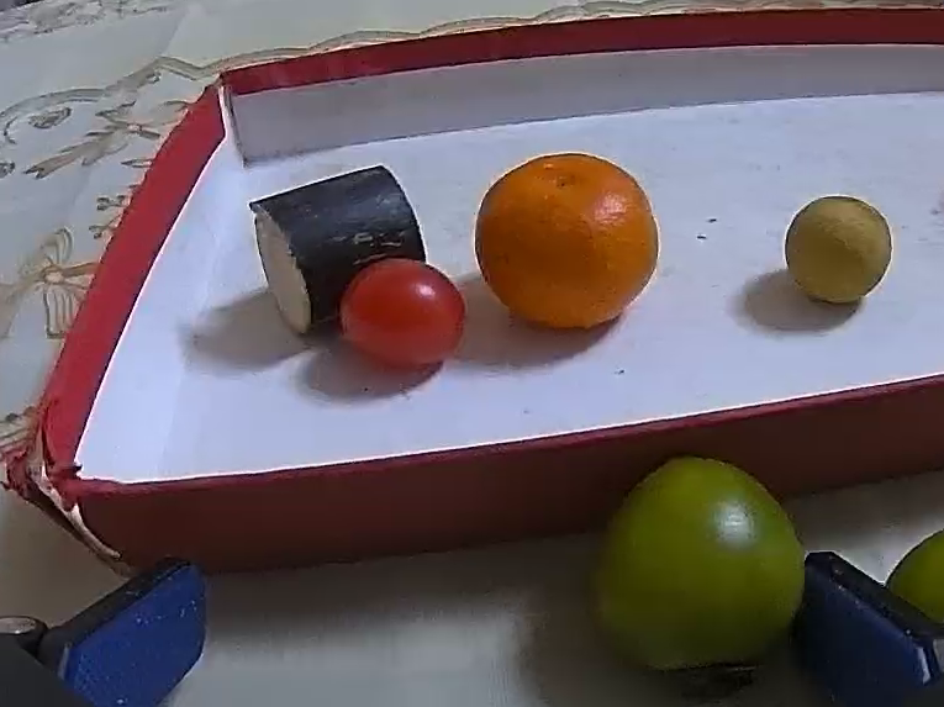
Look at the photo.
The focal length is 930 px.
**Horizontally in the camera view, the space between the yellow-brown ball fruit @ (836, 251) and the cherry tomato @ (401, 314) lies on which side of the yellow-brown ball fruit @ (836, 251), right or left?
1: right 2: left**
2

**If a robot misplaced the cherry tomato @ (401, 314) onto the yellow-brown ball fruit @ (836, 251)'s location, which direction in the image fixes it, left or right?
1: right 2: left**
2

